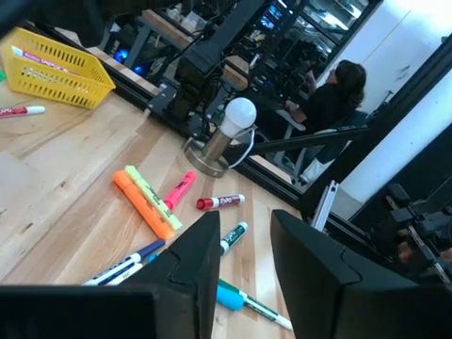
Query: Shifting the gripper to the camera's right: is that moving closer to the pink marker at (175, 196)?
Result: no
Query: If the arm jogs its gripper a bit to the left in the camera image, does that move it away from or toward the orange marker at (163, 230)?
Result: toward
